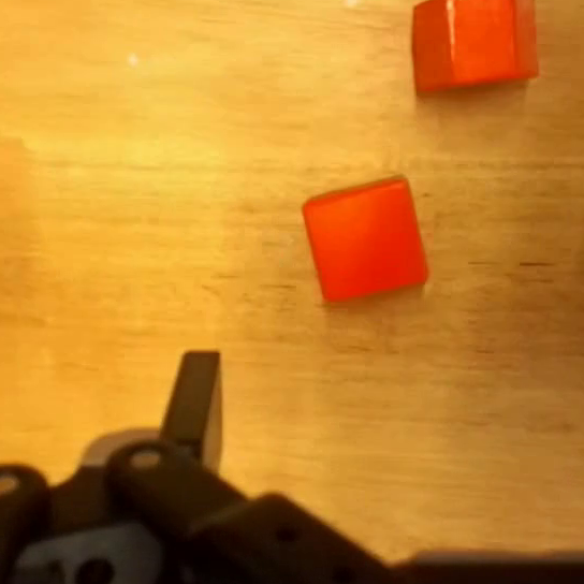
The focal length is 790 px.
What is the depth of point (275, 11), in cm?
28.7
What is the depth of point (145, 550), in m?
0.114
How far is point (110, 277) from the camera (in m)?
0.315
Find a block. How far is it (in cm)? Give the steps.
Position in the image: (361, 220)
Endpoints: (312, 252), (418, 228)
Size in pixels = √((418 − 312)² + (252 − 228)²) = 109 px
Real size ≈ 3.7 cm
Depth = focal length × real size ÷ size in pixels = 790 × 3.7 ÷ 109 = 26.8 cm
